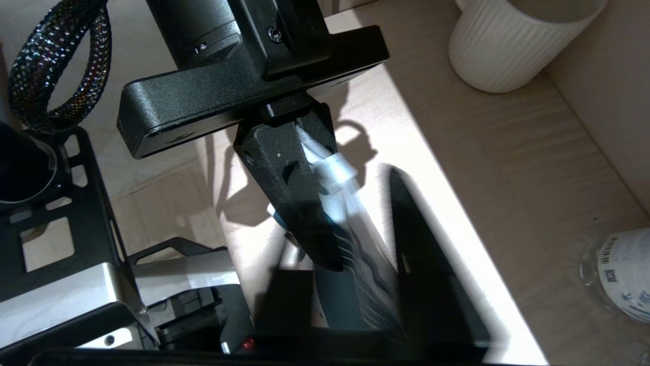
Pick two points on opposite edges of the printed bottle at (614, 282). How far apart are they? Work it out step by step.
Actual span: about 5.9 cm
Endpoints: (614, 233), (614, 311)
Span in the image = 311 - 233 = 78 px
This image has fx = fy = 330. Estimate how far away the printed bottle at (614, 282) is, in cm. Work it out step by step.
Distance = focal length * actual span / span in the image = 330 * 5.9 / 78 = 25.0 cm
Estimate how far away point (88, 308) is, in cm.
39.5
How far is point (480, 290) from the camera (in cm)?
26.9
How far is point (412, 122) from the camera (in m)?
0.321
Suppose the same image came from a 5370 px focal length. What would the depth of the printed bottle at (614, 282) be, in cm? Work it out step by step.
Distance = focal length * actual span / span in the image = 5370 * 5.9 / 78 = 406.2 cm
